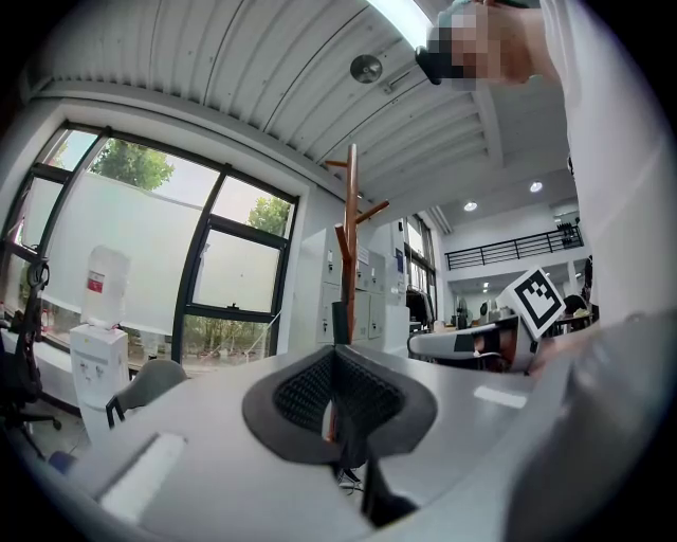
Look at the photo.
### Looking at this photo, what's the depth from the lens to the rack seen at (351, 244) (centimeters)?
about 36.0 cm

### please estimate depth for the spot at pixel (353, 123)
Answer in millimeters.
about 1294 mm

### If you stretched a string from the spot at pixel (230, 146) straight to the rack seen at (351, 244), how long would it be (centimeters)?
about 184.2 cm

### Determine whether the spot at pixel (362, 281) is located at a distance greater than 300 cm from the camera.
nope

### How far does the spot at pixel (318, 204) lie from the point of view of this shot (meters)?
about 1.928 m

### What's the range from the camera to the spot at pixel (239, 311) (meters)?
about 1.388 m

